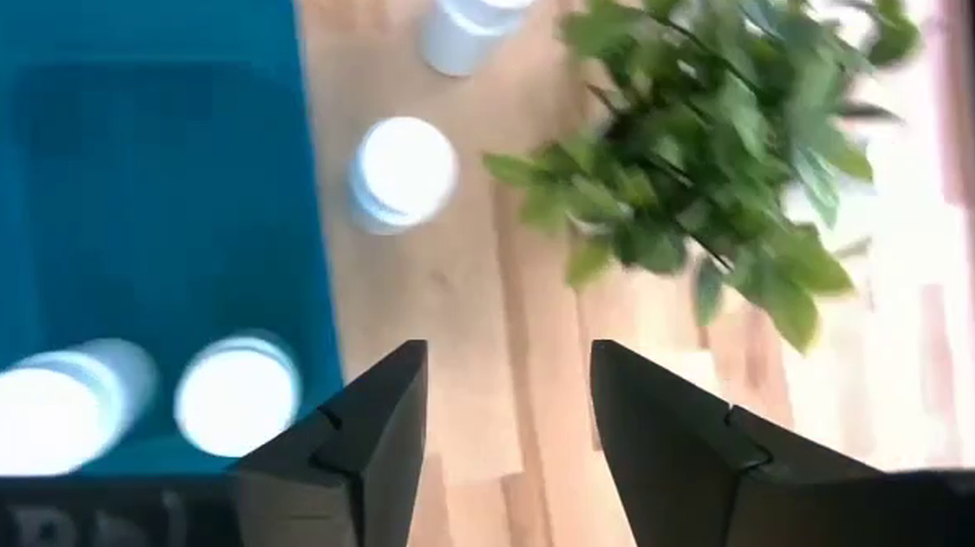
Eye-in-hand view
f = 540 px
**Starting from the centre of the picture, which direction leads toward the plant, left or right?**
Right

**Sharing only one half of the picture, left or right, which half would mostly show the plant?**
Right

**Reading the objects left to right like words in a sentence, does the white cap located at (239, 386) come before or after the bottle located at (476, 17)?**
Before

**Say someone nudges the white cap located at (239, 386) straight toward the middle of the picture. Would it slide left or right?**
Right

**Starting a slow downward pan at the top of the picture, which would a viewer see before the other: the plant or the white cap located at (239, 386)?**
The plant

